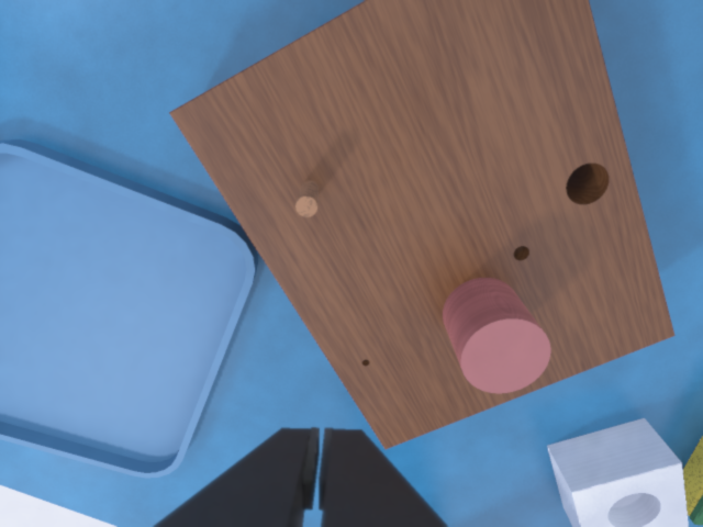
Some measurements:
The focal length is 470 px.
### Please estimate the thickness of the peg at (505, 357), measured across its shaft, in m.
0.038

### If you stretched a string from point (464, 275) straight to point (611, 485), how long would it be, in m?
0.187

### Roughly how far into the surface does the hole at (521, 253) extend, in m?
0.008

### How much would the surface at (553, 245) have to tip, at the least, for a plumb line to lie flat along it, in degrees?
90

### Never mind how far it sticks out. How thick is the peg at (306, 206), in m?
0.009

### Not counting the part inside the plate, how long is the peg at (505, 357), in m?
0.039

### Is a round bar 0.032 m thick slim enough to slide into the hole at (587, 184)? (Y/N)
N

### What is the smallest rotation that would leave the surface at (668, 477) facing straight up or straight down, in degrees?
0

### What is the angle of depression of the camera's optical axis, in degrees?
66

